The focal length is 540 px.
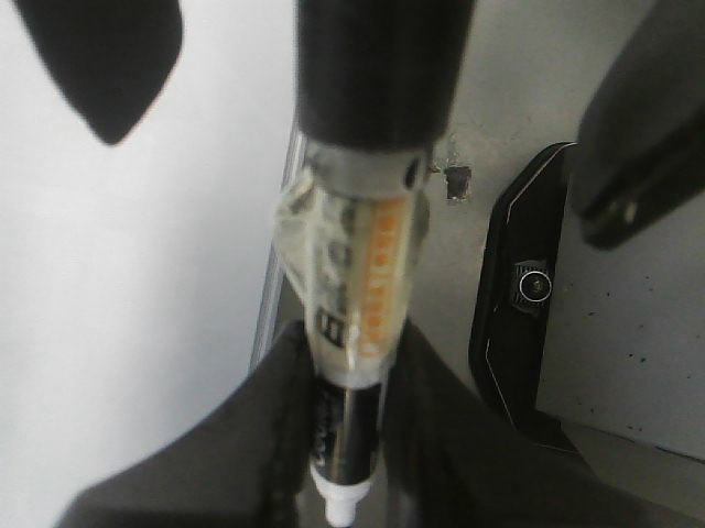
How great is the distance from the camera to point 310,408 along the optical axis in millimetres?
107

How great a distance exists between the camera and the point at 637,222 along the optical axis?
0.247 feet

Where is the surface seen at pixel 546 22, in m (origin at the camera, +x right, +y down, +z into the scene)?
(0.387, -0.435, 1.090)

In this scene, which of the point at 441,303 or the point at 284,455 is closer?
the point at 284,455

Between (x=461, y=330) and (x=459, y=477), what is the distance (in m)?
1.021

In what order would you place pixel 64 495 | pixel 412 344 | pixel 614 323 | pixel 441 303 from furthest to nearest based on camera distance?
pixel 441 303
pixel 614 323
pixel 64 495
pixel 412 344

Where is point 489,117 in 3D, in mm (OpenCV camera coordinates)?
(272, -245, 1082)

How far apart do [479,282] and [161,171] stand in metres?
0.827

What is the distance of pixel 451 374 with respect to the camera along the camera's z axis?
0.096 m

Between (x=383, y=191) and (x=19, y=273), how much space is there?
0.835ft

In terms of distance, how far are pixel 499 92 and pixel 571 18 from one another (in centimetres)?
20.6

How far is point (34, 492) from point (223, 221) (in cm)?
18.5

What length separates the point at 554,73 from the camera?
1.080m

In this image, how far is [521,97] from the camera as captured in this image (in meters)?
1.080

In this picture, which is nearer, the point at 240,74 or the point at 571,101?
the point at 240,74

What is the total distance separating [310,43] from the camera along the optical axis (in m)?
0.069

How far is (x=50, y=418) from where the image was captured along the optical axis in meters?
0.288

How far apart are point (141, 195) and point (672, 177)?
0.301 m

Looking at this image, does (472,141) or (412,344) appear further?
(472,141)

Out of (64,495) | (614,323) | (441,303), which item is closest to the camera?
(64,495)

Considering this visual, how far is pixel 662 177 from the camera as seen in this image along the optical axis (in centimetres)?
6.8

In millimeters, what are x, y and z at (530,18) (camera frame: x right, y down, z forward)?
(355, -445, 1093)

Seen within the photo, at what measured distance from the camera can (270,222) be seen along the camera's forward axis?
0.407 metres
